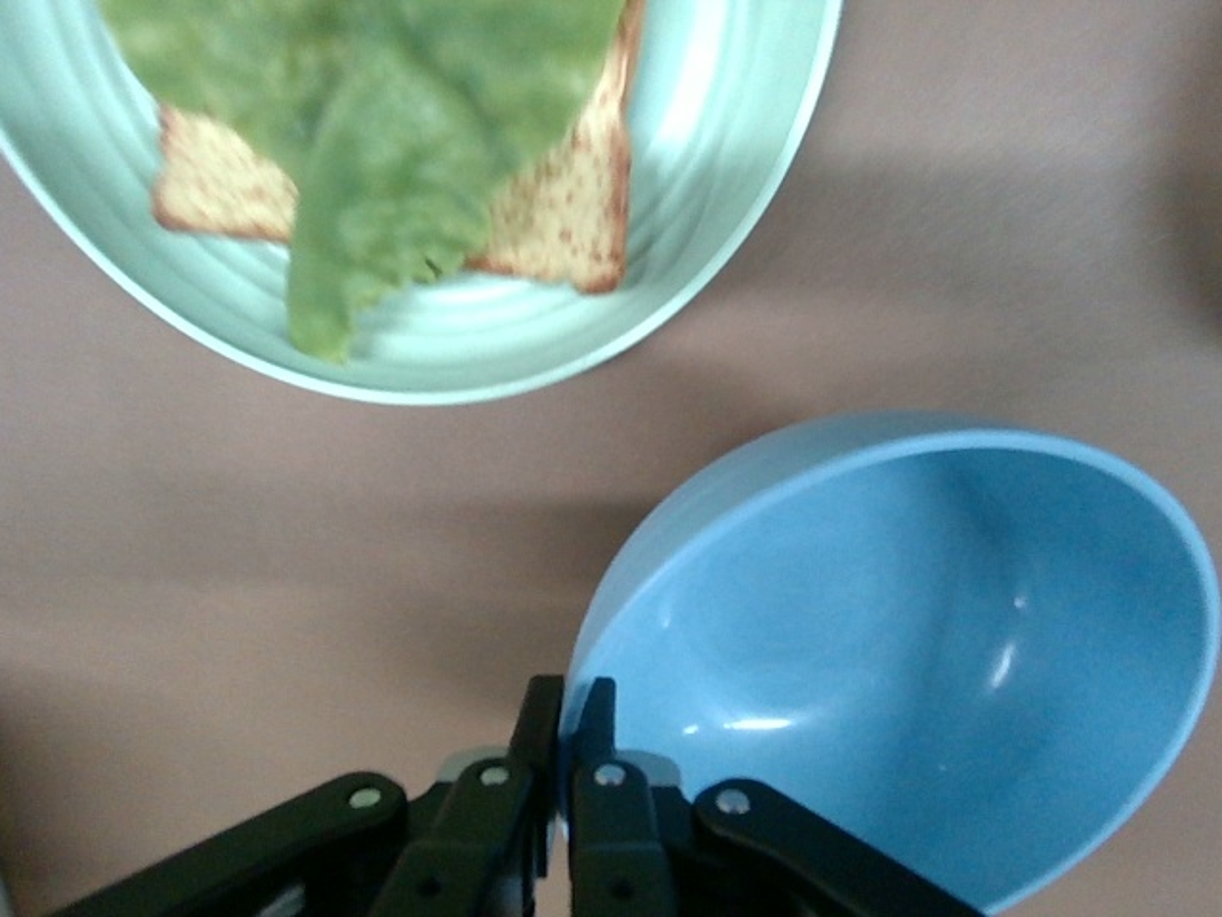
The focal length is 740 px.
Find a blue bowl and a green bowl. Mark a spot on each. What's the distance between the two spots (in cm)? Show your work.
Blue bowl: at (936, 625), depth ≈ 19.1 cm
Green bowl: at (732, 71), depth ≈ 18.1 cm
Difference in the image plane ≈ 14.9 cm
Depth difference = 19.1 − 18.1 = 1.0 cm
Distance = √(difference in the image plane² + depth difference²) = √(14.9² + 1.0²) = 14.9 cm
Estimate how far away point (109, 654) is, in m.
0.252
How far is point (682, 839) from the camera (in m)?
0.110
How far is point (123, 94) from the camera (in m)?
0.182
